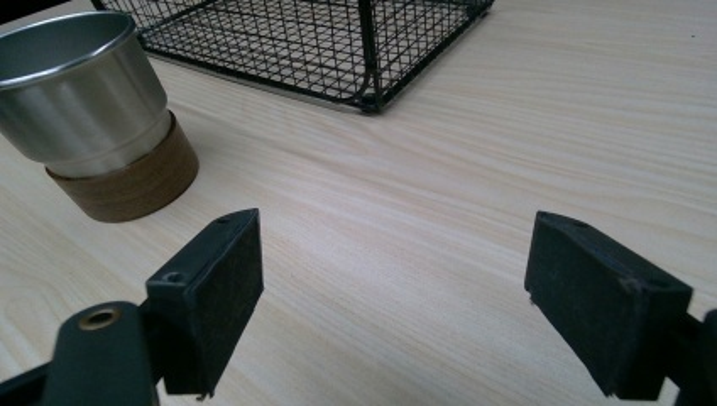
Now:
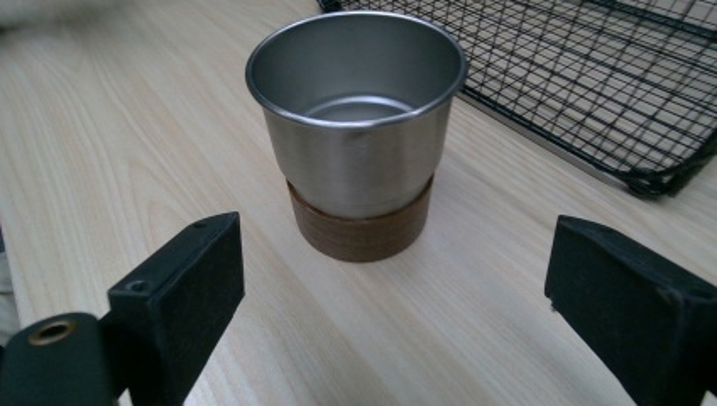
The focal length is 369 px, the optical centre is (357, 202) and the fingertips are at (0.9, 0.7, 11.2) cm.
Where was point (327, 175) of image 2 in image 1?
[54, 131]
